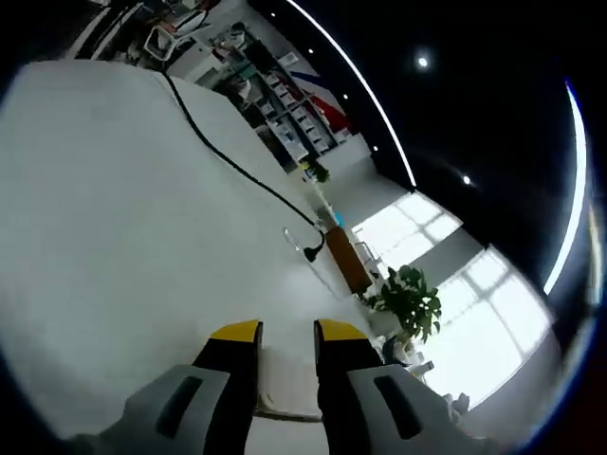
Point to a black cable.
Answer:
[233,163]

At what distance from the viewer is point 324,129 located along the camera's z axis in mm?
5148

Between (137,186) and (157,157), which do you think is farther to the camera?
(157,157)

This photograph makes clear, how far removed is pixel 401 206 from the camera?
4.14m

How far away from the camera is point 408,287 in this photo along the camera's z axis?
0.86 meters

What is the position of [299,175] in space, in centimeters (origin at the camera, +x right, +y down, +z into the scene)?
(4.7, -80.2, 292.9)

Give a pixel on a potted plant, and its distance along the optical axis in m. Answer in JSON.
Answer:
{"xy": [410, 300], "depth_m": 0.787}

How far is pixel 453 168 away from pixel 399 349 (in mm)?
3426

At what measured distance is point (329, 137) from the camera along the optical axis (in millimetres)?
5252

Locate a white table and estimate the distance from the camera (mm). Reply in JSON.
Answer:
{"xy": [124, 238], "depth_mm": 101}

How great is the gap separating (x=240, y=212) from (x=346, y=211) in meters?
5.18

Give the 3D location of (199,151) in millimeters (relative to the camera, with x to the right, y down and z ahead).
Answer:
(-148, -121, 267)

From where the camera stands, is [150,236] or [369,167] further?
[369,167]

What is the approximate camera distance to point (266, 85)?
4475mm

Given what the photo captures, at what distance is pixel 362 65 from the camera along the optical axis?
2.84 meters

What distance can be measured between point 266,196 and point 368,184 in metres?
5.80

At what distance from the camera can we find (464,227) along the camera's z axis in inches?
97.75

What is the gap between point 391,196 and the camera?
15.180 feet

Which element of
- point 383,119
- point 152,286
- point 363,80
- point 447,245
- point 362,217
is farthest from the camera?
point 362,217

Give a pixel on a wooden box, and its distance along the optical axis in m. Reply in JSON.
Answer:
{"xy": [346, 267], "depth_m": 0.825}

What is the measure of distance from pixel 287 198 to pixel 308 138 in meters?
5.10
